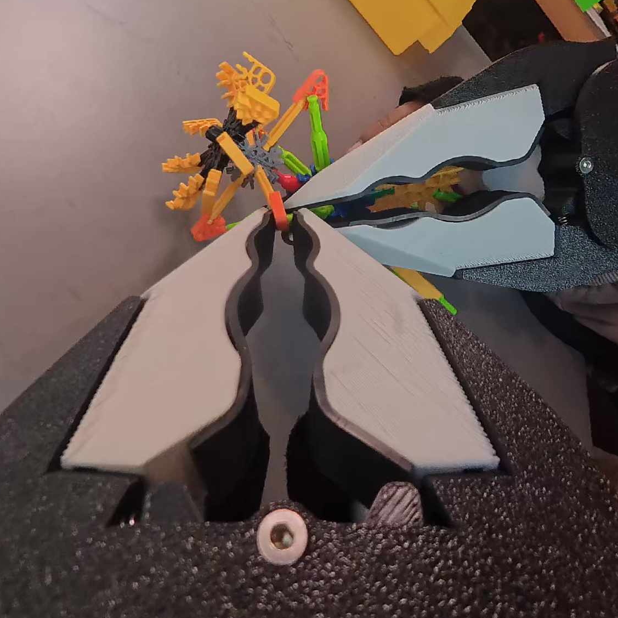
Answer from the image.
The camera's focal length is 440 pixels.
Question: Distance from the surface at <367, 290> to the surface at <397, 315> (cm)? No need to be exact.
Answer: 1 cm

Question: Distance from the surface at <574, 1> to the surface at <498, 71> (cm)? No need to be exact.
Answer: 59 cm

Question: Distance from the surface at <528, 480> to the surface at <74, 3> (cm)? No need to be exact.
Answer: 24 cm

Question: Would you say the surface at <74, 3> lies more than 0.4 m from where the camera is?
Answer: No

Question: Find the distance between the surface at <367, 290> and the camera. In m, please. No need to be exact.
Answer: 0.10 m

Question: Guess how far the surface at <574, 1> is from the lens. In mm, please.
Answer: 553 mm

